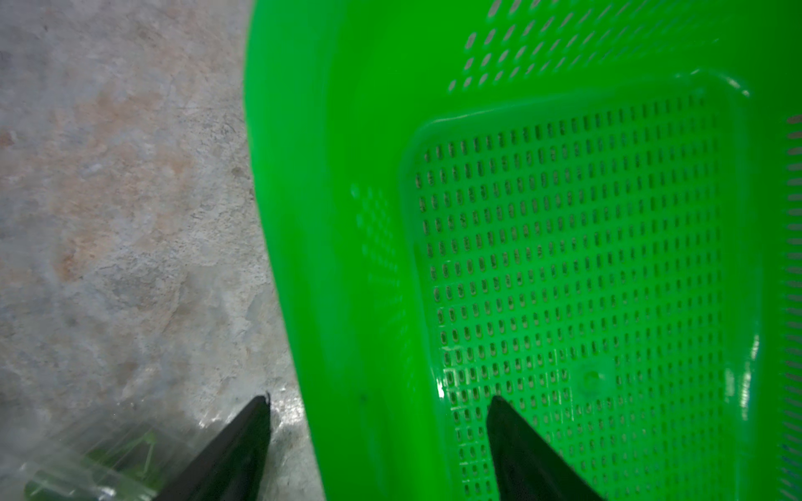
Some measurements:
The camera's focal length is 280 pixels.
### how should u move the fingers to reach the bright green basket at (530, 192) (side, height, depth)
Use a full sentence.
In the end effector's own frame, reaching the bright green basket takes a move of 7.7 cm right, 4.7 cm up and 8.4 cm forward.

